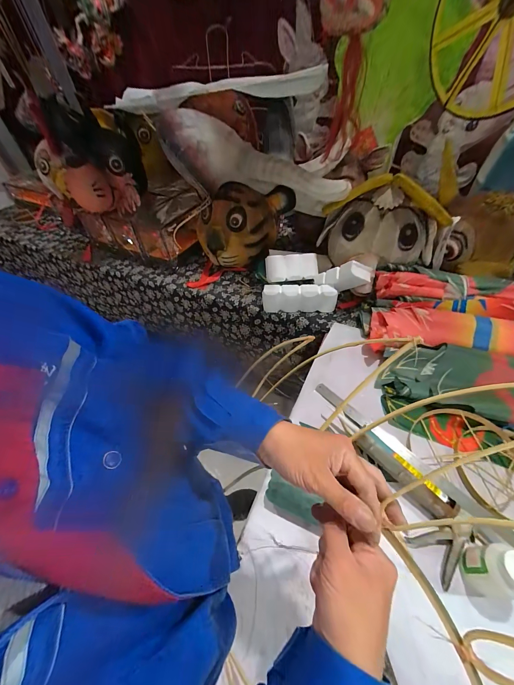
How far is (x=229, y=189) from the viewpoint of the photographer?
1.161 metres

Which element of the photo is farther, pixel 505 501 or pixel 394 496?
pixel 505 501

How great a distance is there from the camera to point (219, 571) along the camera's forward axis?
1.064 ft

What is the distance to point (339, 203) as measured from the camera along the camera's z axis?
967mm

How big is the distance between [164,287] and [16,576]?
123.0 cm

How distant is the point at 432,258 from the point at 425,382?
22.92 inches

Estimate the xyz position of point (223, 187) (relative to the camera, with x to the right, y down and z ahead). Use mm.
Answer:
(-146, -683, 1183)

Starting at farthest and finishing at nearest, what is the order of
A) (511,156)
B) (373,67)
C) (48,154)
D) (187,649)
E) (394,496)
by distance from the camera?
(48,154) → (373,67) → (511,156) → (394,496) → (187,649)

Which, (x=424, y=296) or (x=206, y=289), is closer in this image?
(x=424, y=296)

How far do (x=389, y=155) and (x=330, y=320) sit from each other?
33.11 inches

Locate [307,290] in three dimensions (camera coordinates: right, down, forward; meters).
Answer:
(0.193, -0.197, 1.016)

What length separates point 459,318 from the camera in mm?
844

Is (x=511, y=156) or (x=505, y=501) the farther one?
(x=511, y=156)

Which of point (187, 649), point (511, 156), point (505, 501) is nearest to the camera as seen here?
point (187, 649)

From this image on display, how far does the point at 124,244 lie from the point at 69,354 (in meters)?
1.421

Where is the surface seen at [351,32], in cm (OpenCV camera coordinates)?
(26.2, -85.4, 73.9)

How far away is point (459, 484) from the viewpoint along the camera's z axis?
0.606 meters

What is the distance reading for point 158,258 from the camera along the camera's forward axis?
4.572 ft

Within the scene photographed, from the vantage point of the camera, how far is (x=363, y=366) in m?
0.898

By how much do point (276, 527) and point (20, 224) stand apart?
2341mm

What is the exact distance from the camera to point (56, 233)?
68.36 inches

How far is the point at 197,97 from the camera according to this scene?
129.9 centimetres

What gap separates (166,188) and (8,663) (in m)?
1.729
